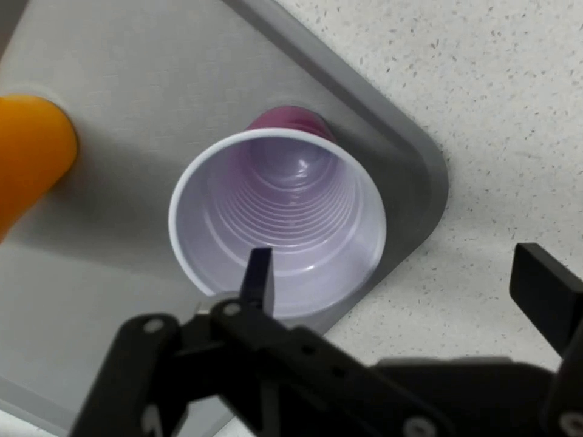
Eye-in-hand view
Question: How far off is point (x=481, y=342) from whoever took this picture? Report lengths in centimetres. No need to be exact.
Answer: Relative to the camera, point (x=481, y=342) sits at a depth of 37 centimetres.

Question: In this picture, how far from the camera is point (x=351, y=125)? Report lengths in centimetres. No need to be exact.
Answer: The range from the camera to point (x=351, y=125) is 29 centimetres.

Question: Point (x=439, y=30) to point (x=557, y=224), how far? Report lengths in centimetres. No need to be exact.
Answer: The direct distance between point (x=439, y=30) and point (x=557, y=224) works out to 16 centimetres.

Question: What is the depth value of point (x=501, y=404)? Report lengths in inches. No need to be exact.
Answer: In camera coordinates, point (x=501, y=404) has a depth of 3 inches.

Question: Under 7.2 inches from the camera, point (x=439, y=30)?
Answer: Nope.

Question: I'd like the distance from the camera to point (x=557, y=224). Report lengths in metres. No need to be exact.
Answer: From where the picture was taken, point (x=557, y=224) is about 0.31 metres away.

